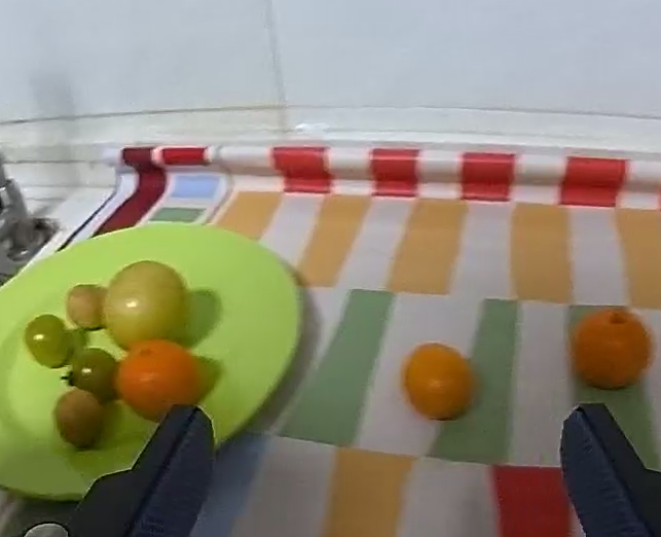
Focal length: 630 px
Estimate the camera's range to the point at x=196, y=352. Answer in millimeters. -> From where the picture was taken, the point at x=196, y=352 is about 342 millimeters away.
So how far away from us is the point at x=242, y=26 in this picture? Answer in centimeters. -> From the lens, the point at x=242, y=26 is about 43.6 centimeters away.
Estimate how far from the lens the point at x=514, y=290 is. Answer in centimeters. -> In camera coordinates, the point at x=514, y=290 has a depth of 35.8 centimeters.
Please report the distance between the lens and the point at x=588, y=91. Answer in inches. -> From the lens, the point at x=588, y=91 is about 15.6 inches away.
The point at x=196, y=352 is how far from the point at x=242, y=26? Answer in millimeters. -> The vector from the point at x=242, y=26 to the point at x=196, y=352 has a length of 240 millimeters.
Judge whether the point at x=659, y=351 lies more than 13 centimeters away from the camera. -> Yes.
